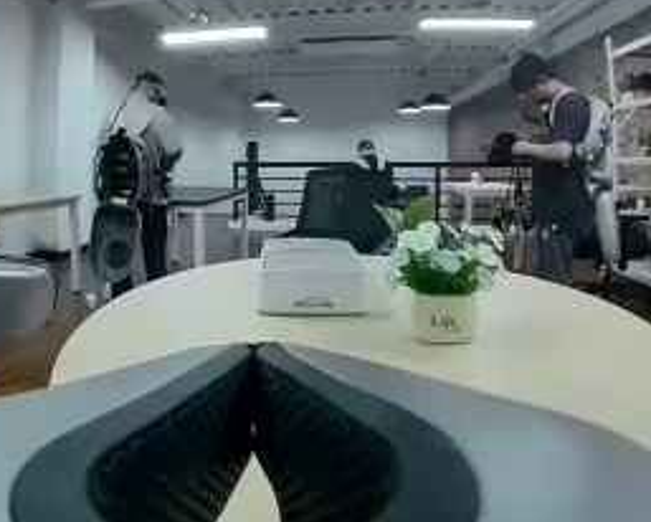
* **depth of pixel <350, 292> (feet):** 2.3
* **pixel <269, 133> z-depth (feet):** 16.3
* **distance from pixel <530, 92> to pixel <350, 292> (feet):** 5.4
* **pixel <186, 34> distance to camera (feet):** 10.8
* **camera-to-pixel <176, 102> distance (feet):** 15.6
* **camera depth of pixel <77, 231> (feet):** 7.9
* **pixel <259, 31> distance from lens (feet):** 11.1
